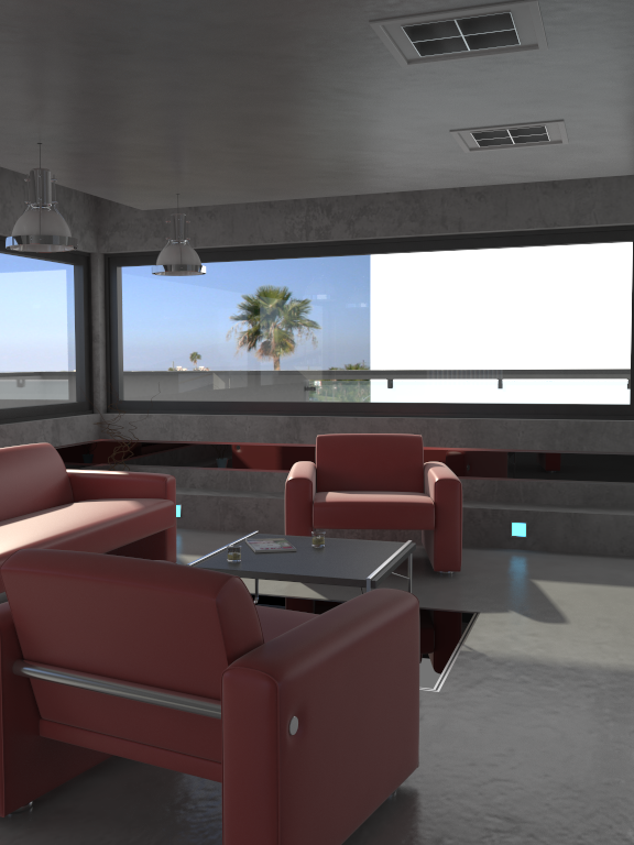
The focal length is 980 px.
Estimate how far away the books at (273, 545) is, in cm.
544.7
